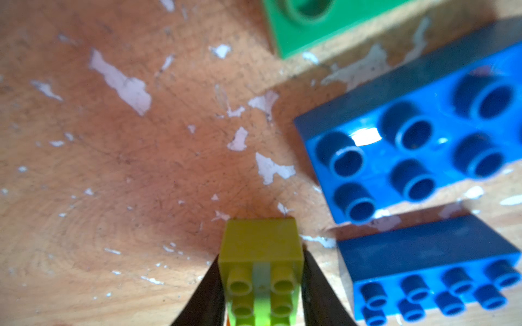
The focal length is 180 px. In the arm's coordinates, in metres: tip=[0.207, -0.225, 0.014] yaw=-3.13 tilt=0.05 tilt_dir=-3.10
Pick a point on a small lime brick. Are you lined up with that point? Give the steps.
Small lime brick: at (260, 243)
Spot straight below the gripper: (263, 261)
Error right in the picture ≈ -0.002 m
Error up in the picture ≈ 0.026 m
Picture right, in the arm's axes = (cos(yaw), sin(yaw)) = (cos(-3.13), sin(-3.13)) = (-1.000, -0.012)
Picture up, in the arm's axes = (-sin(yaw), cos(yaw)) = (0.012, -1.000)
Move = error right × picture right + error up × picture up = -0.002 × (-1.000, -0.012) + 0.026 × (0.012, -1.000) = (0.002, -0.026) m
Goal = tip + move = (0.207, -0.225) + (0.002, -0.026) = (0.209, -0.251) m
Length of the move = √(0.002² + (-0.026)²) = 0.026 m
Lined up (within 0.02 m)? 0.026 ≥ 0.02, so no
